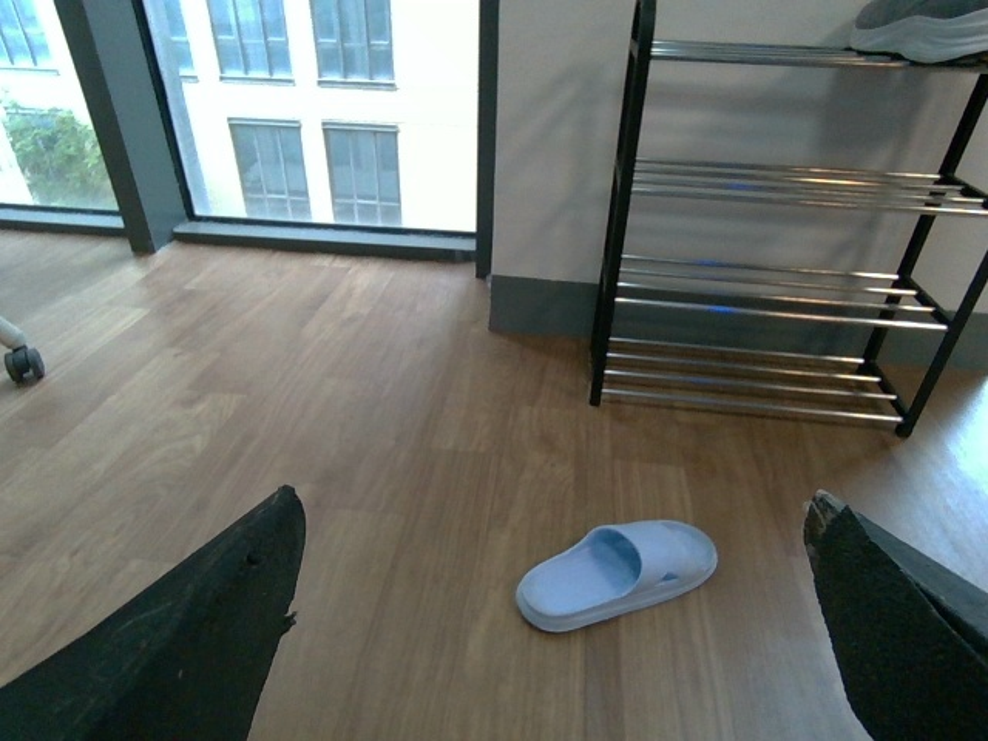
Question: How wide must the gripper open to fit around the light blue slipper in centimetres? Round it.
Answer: around 10 cm

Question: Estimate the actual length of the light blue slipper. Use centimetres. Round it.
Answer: around 24 cm

